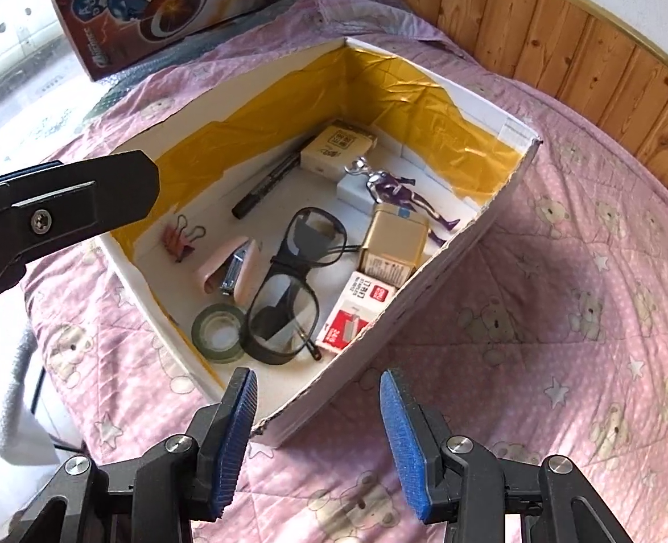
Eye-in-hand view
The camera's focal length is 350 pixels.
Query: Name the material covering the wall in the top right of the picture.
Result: Wood paneling
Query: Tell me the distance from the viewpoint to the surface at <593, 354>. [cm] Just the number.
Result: 27.0
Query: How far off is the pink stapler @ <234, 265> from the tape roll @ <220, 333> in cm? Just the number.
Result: 5.6
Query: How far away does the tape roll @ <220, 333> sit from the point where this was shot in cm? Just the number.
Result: 26.5
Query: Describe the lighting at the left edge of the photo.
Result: Very bright, overexposed
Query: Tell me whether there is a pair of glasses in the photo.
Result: Yes, there is.
